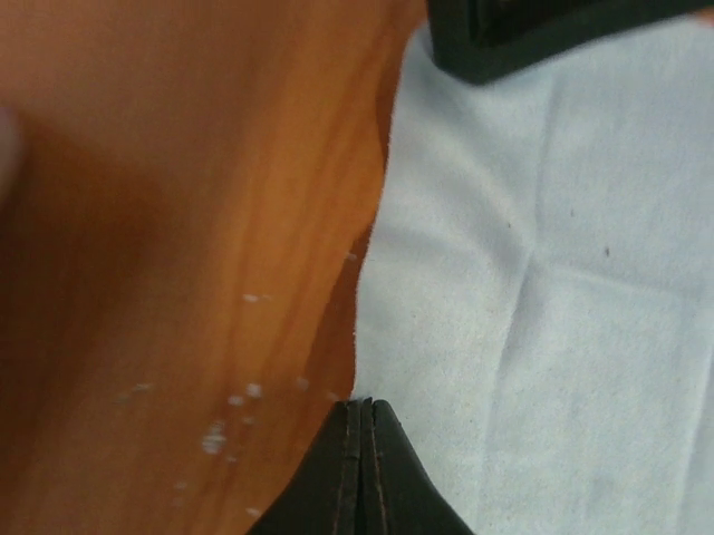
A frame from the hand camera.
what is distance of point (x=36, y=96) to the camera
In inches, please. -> Approximately 5.0 in.
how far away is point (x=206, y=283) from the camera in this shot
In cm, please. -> Close to 11.8 cm.
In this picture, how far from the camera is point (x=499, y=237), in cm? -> It's roughly 10.8 cm from the lens.
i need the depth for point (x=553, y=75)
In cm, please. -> About 10.7 cm.
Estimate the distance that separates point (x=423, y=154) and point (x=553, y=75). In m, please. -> My estimate is 0.038 m.
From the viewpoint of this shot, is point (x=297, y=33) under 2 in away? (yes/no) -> No.
